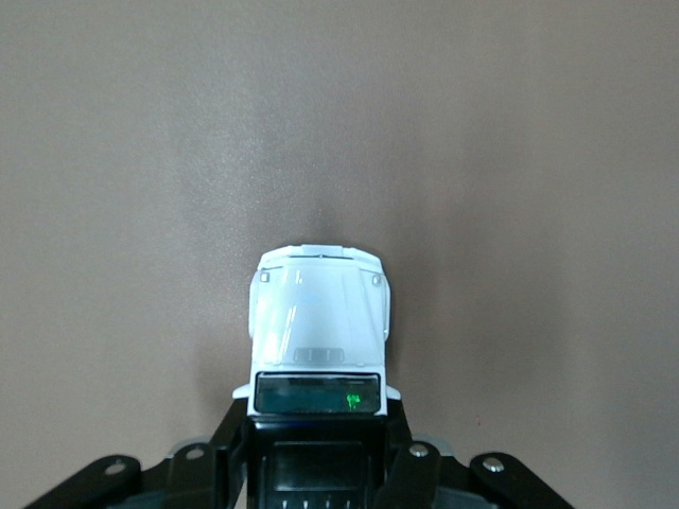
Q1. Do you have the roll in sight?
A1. No

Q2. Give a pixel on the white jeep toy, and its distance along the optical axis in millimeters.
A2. (319,312), 137 millimeters

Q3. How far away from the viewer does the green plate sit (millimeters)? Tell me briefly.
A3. This image doesn't seem to have a green plate in it.

